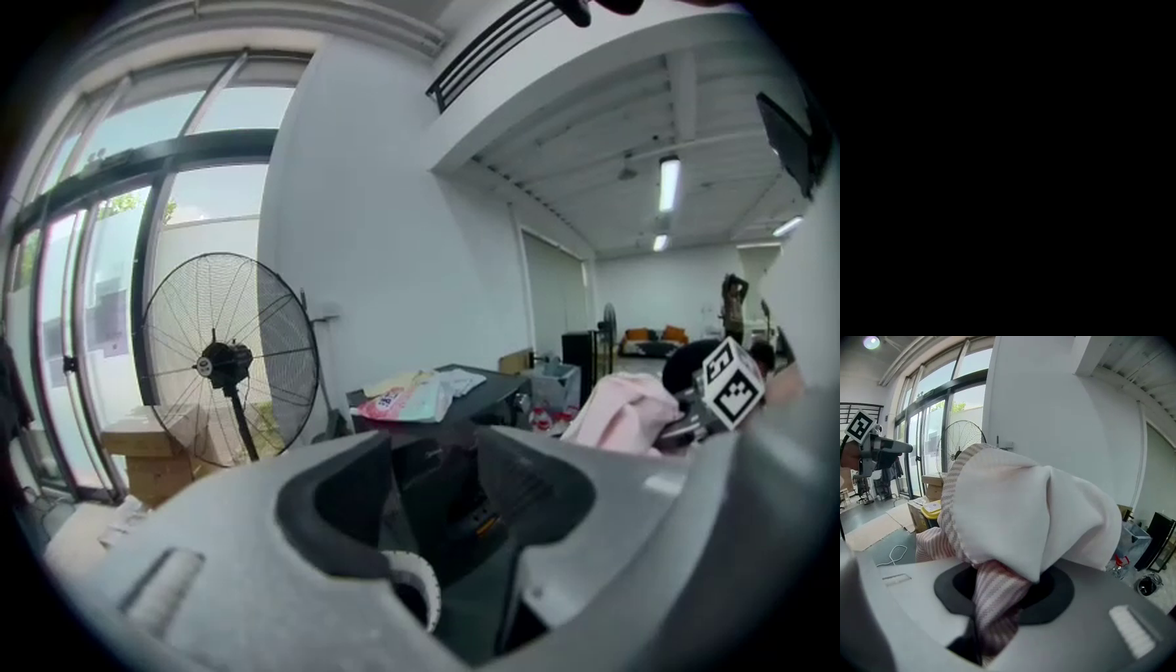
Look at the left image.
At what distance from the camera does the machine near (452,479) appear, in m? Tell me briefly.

About 0.47 m.

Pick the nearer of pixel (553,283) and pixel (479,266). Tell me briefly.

Going with pixel (479,266).

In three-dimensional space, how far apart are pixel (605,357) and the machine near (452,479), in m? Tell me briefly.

~3.51 m

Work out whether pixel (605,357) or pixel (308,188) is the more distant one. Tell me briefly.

Pixel (605,357) sits farther back.

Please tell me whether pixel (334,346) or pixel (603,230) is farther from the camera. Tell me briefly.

Pixel (603,230) is further away.

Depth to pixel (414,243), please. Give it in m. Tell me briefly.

Pixel (414,243) sits about 1.31 m away.

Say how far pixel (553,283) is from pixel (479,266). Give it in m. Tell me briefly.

~1.85 m

